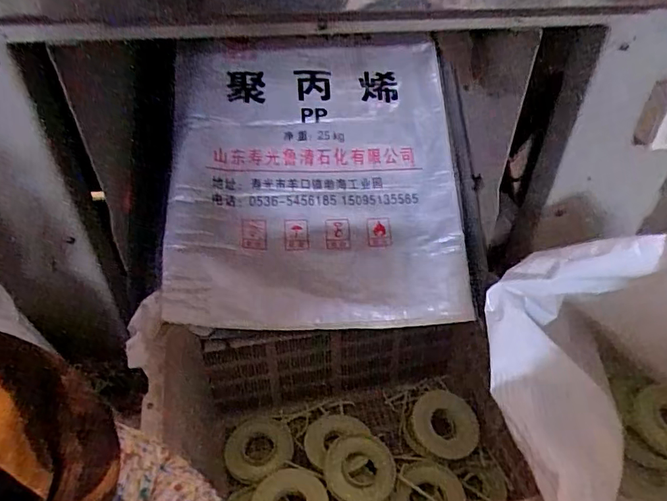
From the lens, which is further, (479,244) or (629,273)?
(479,244)

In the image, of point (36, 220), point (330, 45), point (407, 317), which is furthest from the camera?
point (330, 45)

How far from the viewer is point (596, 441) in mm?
658

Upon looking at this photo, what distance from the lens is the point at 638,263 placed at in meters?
0.614

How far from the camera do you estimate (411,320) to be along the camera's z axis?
0.892m

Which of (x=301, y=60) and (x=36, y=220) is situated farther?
(x=301, y=60)

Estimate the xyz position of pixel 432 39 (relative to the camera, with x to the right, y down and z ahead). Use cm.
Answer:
(17.6, -37.4, 88.3)

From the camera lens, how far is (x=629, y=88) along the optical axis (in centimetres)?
67.9

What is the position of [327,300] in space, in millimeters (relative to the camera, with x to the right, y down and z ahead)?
(-11, 89, 895)

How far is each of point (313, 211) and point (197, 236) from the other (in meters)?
0.215

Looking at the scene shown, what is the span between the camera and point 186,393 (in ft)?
3.011

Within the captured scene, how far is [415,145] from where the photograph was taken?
951 mm

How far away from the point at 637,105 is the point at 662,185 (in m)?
0.152

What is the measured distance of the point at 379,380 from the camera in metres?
1.013

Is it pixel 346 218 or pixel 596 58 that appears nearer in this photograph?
pixel 596 58

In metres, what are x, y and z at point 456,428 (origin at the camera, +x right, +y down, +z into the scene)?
(0.233, 0.337, 0.944)

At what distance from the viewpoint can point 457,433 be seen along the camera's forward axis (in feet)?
3.076

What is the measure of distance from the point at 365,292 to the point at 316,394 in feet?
0.827

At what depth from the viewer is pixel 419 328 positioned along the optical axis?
907 mm

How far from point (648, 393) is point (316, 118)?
2.653ft

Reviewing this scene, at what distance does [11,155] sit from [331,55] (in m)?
0.607

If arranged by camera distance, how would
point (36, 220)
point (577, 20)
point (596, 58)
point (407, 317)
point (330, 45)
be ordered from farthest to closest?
1. point (330, 45)
2. point (407, 317)
3. point (36, 220)
4. point (596, 58)
5. point (577, 20)

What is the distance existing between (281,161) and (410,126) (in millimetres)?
257
